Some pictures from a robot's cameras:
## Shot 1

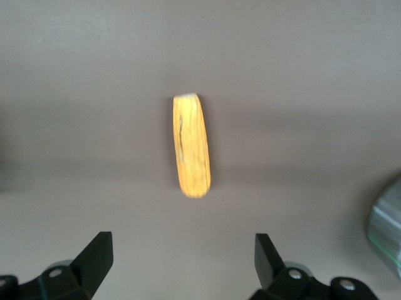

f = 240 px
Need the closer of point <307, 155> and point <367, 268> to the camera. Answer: point <307, 155>
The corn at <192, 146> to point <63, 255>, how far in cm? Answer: approximately 35.7 cm
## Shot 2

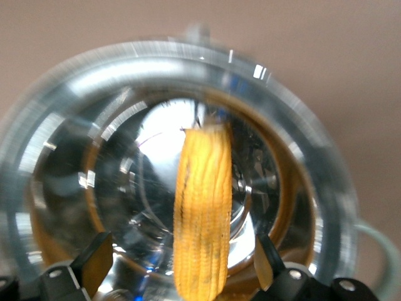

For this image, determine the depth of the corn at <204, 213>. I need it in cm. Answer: approximately 17.8 cm
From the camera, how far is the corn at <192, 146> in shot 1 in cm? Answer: approximately 34.7 cm
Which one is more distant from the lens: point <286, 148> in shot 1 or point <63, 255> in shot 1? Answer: point <63, 255> in shot 1
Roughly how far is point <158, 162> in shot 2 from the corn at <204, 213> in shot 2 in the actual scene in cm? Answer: approximately 9.6 cm
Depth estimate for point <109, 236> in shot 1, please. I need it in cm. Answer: approximately 14.5 cm
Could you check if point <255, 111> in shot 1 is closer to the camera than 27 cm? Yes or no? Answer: no
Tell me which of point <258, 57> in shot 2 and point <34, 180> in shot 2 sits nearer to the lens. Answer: point <34, 180> in shot 2
